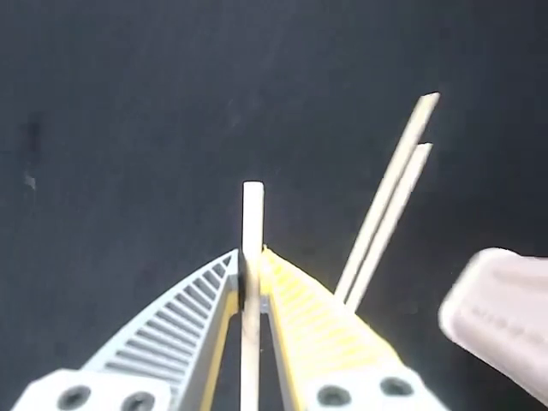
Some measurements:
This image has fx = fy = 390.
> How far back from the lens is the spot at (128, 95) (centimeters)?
30 cm
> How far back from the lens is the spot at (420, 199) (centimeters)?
28 cm
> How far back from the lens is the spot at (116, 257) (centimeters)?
30 cm
